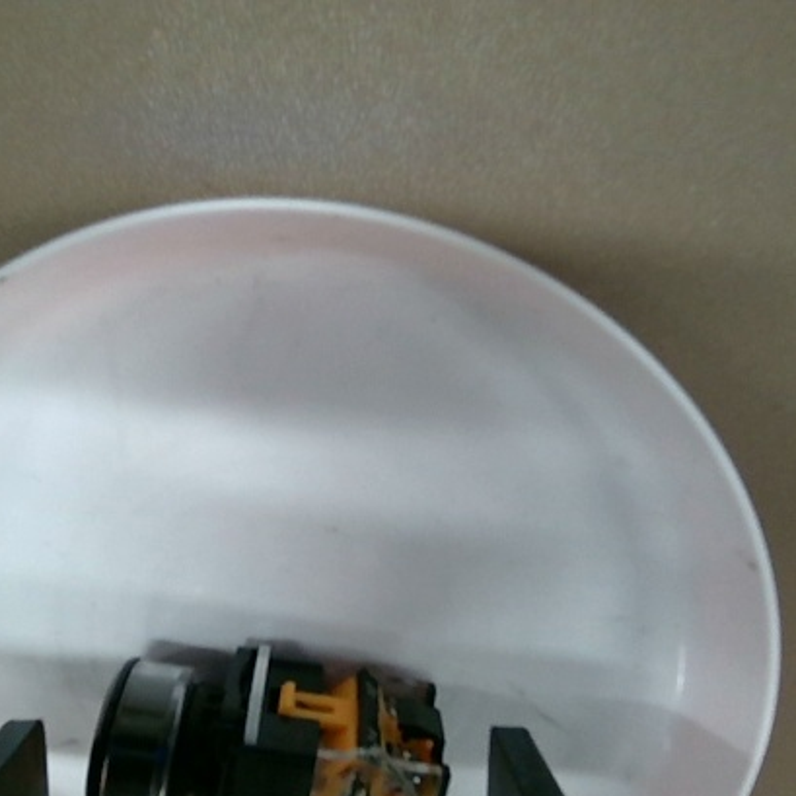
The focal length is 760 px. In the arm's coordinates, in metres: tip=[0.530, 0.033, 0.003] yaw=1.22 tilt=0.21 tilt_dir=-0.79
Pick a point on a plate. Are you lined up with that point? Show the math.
Plate: pixel (333, 429)
Where the gripper would land: (274, 744)
Offset right in the picture ≈ 0.013 m
Offset up in the picture ≈ 0.070 m
Picture right, in the arm's axes = (cos(yaw), sin(yaw)) = (cos(1.22), sin(1.22)) = (0.344, 0.939)
Picture up, in the arm's axes = (-sin(yaw), cos(yaw)) = (-0.939, 0.344)
Move = offset right × picture right + offset up × picture up = 0.013 × (0.344, 0.939) + 0.070 × (-0.939, 0.344) = (-0.061, 0.036) m
Target = tip + move = (0.530, 0.033) + (-0.061, 0.036) = (0.469, 0.069) m
Length of the move = √((-0.061)² + 0.036²) = 0.071 m
Lined up (within 0.02 m)? 0.071 ≥ 0.02, so no
